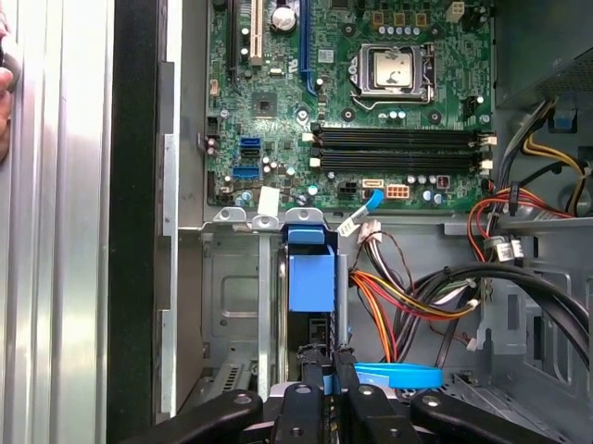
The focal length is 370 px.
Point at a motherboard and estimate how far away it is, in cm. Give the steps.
Pixel: (343, 99)
Edges: (208, 105), (491, 105)
Size in pixels = 491 - 208 = 283 px
Actual size ≈ 24.8 cm
Distance from the camera = focal length · actual size / size in pixels = 370 · 24.8 / 283 = 32.4 cm
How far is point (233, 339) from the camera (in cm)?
32.3
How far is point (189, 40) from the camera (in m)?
0.27
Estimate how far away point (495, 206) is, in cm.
30.5
